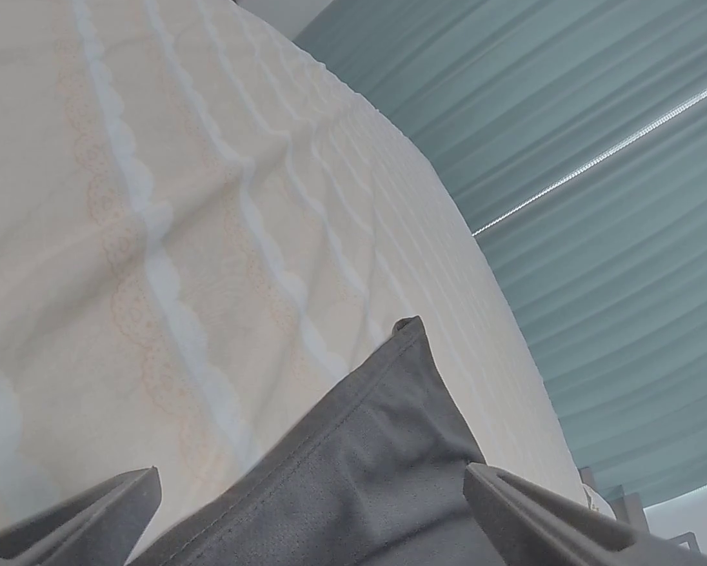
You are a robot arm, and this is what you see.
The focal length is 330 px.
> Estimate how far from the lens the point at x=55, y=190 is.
Close to 99 millimetres.
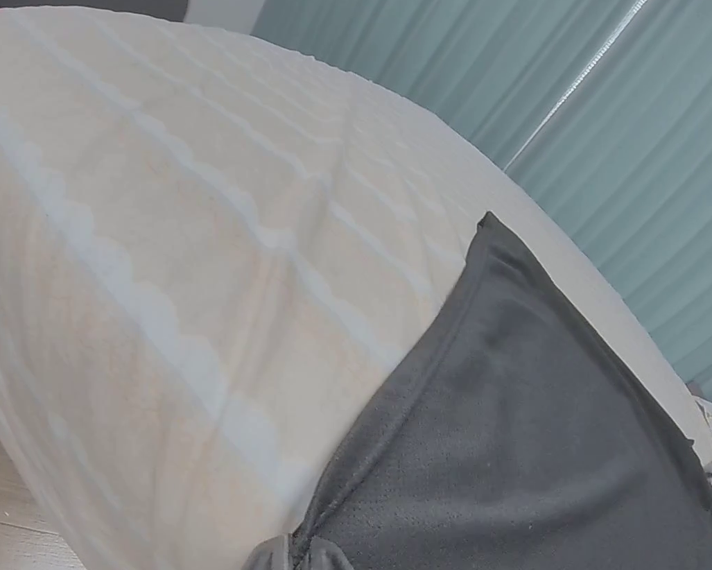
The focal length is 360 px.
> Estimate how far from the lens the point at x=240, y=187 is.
Close to 189 millimetres.
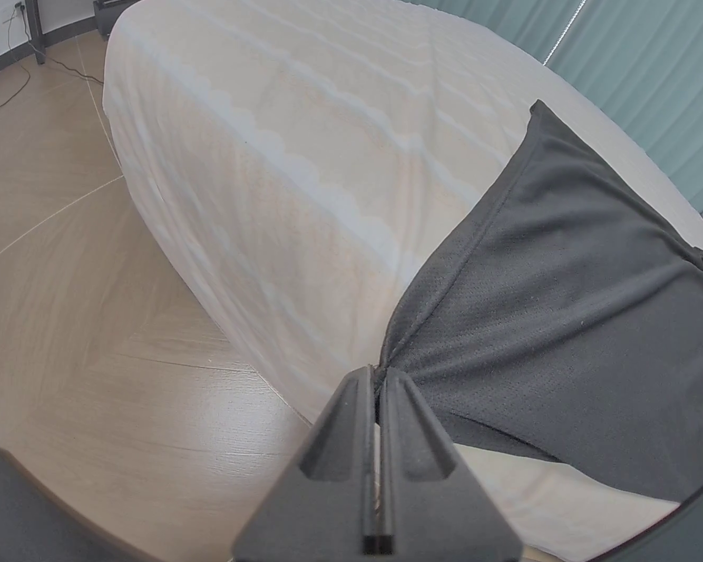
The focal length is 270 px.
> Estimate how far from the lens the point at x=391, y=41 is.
Close to 271 millimetres.
